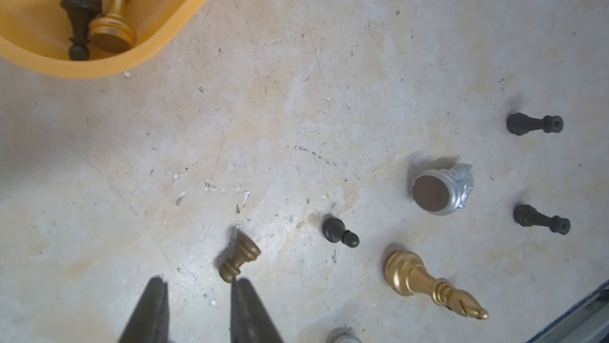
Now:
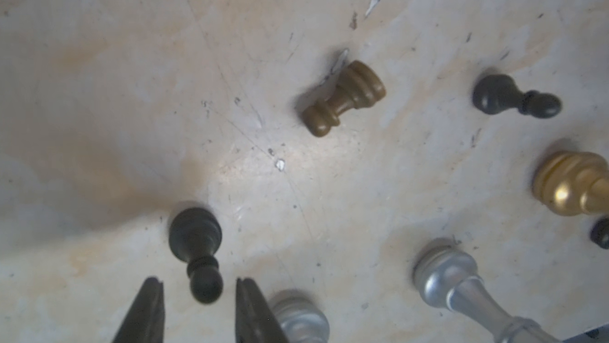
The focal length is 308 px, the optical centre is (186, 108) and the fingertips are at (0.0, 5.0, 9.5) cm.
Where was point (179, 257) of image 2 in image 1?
out of view
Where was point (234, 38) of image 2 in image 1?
[170, 235]
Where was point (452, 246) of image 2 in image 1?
[347, 332]
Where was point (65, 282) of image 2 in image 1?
out of view
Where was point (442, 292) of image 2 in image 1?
out of view
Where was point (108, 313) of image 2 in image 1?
out of view
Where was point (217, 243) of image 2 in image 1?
out of view
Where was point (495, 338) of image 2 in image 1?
out of view
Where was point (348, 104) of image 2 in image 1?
[241, 261]
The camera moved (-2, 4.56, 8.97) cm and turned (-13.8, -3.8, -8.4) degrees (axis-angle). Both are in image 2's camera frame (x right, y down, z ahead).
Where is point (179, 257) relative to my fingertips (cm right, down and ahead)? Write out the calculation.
Same point in image 1: out of view, so can't triangulate
Depth: about 11.6 cm
Right of the camera: about -0.3 cm
Down from the camera: about 5.2 cm
From the fingertips = (right, down, depth) - fingertips = (-0.3, 5.2, 11.6) - (0.0, 5.0, 9.5) = (-0.3, 0.2, 2.1) cm
Between the fingers? no
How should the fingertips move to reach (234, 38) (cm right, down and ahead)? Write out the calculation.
Same point in image 1: (170, 235)
Lens distortion: small, but non-square pixels can throw off triangulation
Depth: about 10.4 cm
Right of the camera: about 1.6 cm
Down from the camera: about -2.2 cm
From the fingertips = (right, down, depth) - fingertips = (1.6, -2.2, 10.4) - (0.0, 5.0, 9.5) = (1.6, -7.2, 0.9) cm
Between the fingers? no
